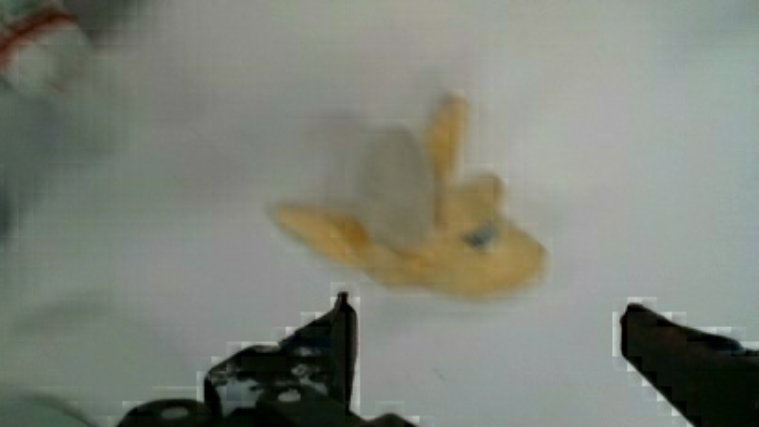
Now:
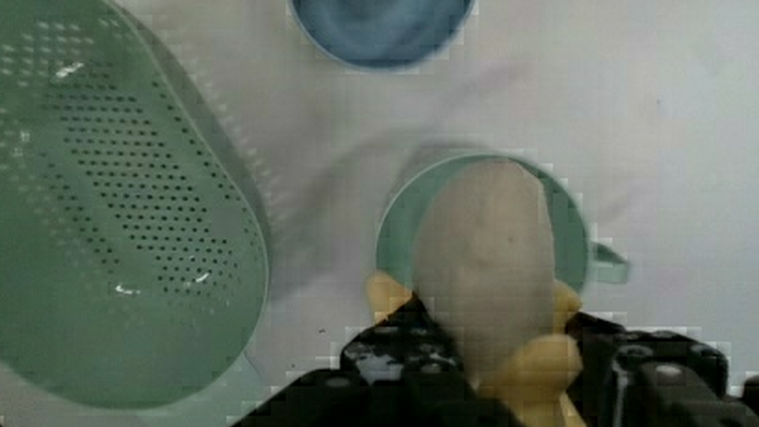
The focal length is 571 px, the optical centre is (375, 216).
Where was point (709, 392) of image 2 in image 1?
on the gripper
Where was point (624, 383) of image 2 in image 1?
on the gripper
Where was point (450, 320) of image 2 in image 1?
moved
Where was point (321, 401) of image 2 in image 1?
on the gripper
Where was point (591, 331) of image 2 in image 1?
on the gripper
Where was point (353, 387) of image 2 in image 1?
on the gripper
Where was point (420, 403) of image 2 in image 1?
on the gripper
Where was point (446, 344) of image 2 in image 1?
on the gripper
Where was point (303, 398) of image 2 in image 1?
on the gripper
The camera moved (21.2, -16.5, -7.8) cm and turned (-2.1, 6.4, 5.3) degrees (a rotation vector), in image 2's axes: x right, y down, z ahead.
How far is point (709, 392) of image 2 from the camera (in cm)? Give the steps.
In image 1: it moves with the camera, so can't triangulate
Depth ≈ 10.6 cm
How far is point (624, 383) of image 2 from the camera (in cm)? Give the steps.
In image 1: it moves with the camera, so can't triangulate
Depth ≈ 11.9 cm
